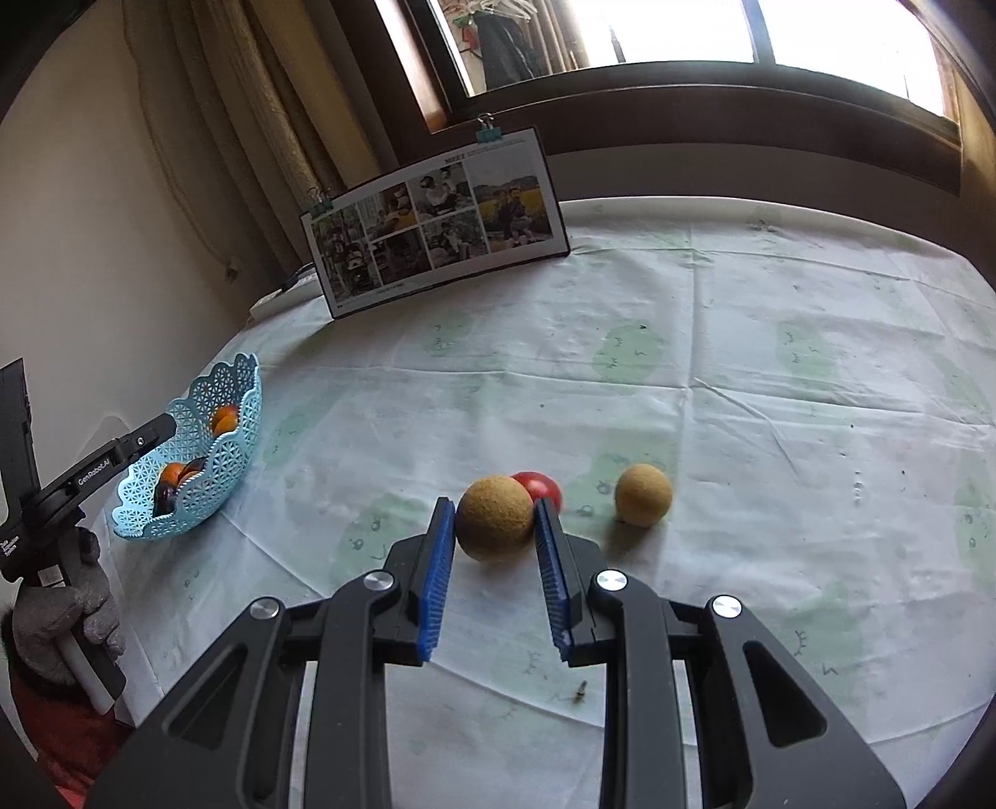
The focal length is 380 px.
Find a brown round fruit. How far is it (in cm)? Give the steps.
Position in the image: (494, 516)
Edges: (494, 475), (494, 557)
Apparent span = 557 - 475 = 82 px
Real span: about 2.6 cm
Distance = focal length * real span / apparent span = 380 * 2.6 / 82 = 12.0 cm
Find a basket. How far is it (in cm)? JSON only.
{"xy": [198, 492], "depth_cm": 20.1}
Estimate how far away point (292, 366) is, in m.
0.385
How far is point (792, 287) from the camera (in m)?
0.226
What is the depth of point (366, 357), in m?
0.336
